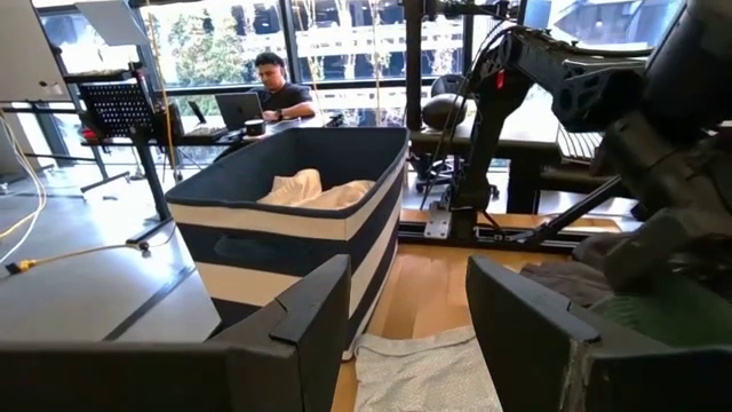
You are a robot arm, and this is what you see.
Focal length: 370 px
Input: The surface at [406, 108] and the surface at [151, 219]: how much farther off is the second one? Answer in a sentence.
Output: From the viewpoint, the surface at [151, 219] is farther than the surface at [406, 108] by approximately 1.94 m.
Input: The surface at [148, 282] and the surface at [28, 167]: how much farther off is the second one? Answer in a sentence.
Output: From the viewpoint, the surface at [28, 167] is farther than the surface at [148, 282] by approximately 1.58 m.
Input: The surface at [500, 318] and the surface at [420, 338]: how much farther off is the second one? Answer in a sentence.
Output: From the viewpoint, the surface at [420, 338] is farther than the surface at [500, 318] by approximately 0.50 m.
Input: Find the distance between the surface at [28, 167] and the surface at [406, 108]. Answer in a sentence.
Output: A string stretched from the surface at [28, 167] to the surface at [406, 108] would measure 4.62 m.
Input: how far is it the surface at [500, 318] to the surface at [148, 282]
Answer in a sentence.
Output: The real-world distance between the surface at [500, 318] and the surface at [148, 282] is approximately 2.66 m.
